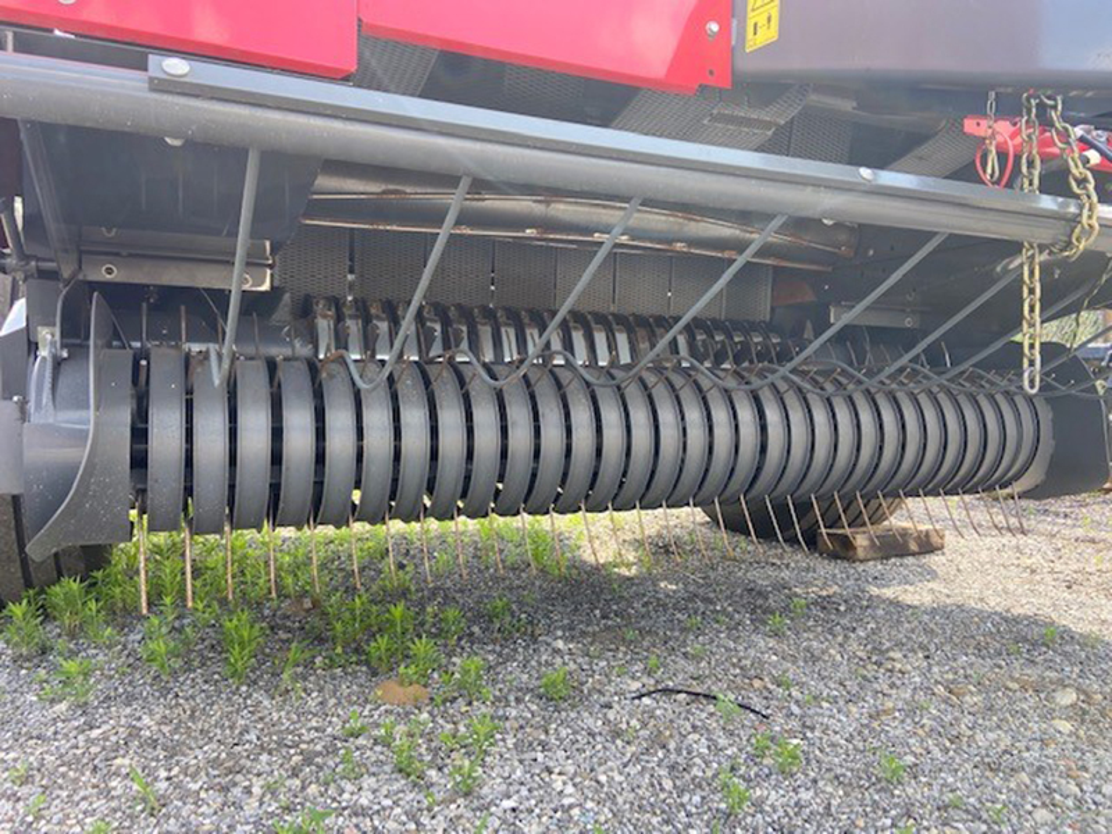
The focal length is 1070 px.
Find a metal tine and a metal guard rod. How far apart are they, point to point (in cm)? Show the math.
Metal tine: at (142, 563), depth ≈ 143.1 cm
Metal guard rod: at (236, 273), depth ≈ 130.5 cm
Offset across the image ≈ 40.5 cm
Depth offset = 143.1 − 130.5 = 12.6 cm
Distance = √(offset across the image² + depth offset²) = √(40.5² + 12.6²) = 42.4 cm
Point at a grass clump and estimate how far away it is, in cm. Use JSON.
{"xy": [241, 644], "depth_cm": 174.6}
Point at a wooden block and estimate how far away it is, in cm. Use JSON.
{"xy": [880, 542], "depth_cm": 252.3}
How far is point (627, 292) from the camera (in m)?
2.067
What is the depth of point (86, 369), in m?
1.457
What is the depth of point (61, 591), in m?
1.867
